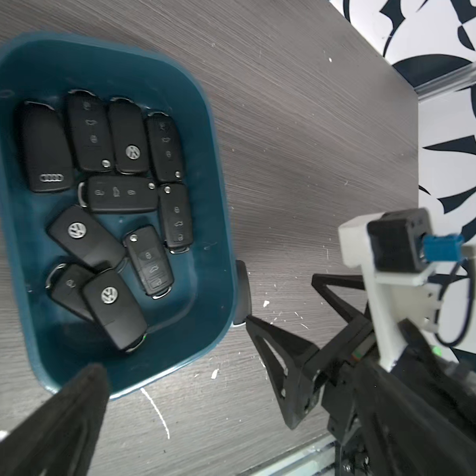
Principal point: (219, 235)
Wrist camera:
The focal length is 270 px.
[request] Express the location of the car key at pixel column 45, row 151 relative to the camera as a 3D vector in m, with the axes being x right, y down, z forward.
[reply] (-0.141, -0.057, 0.207)
